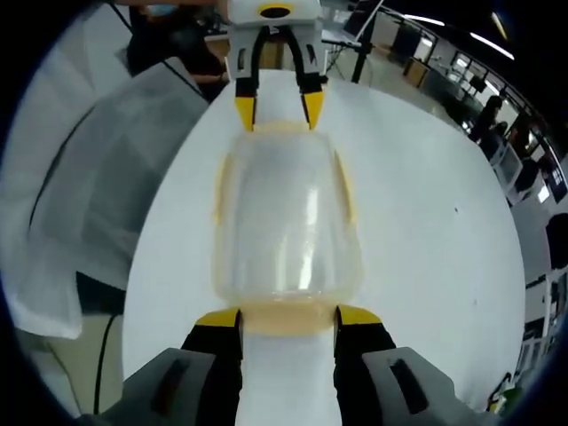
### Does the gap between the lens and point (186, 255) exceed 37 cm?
No.

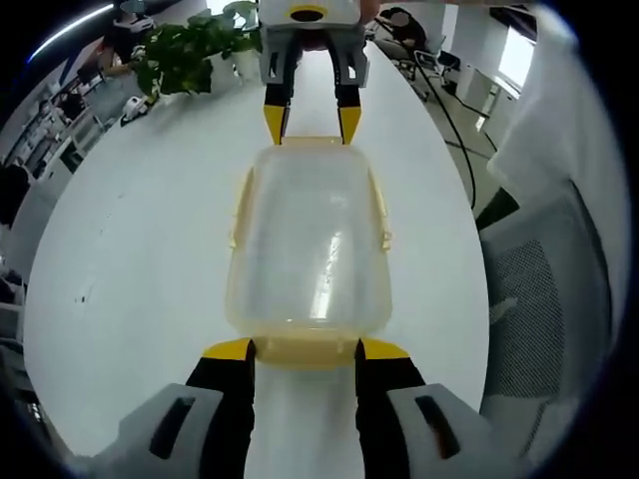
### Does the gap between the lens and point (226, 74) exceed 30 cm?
Yes.

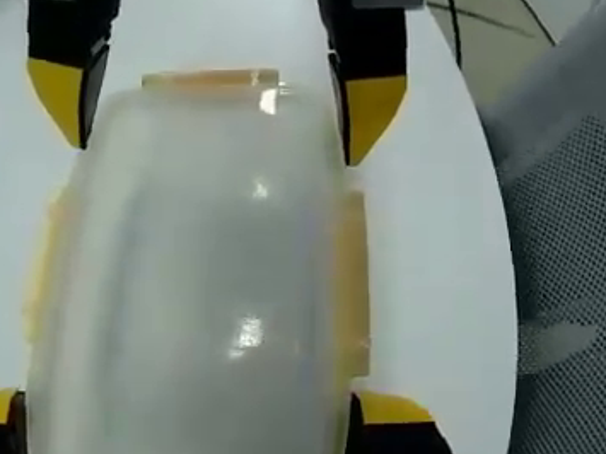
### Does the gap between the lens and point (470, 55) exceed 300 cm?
No.

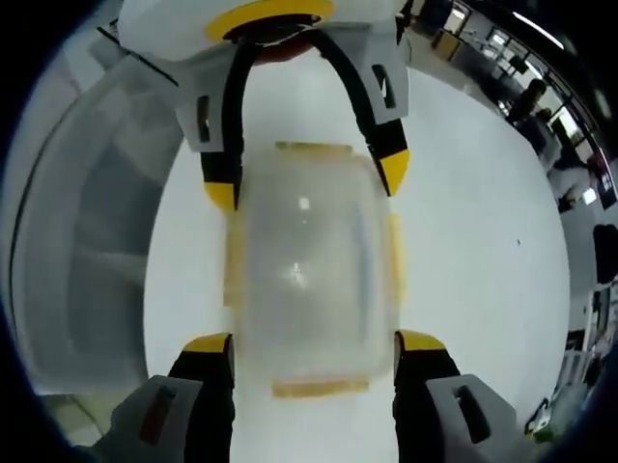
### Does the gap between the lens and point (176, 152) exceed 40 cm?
No.

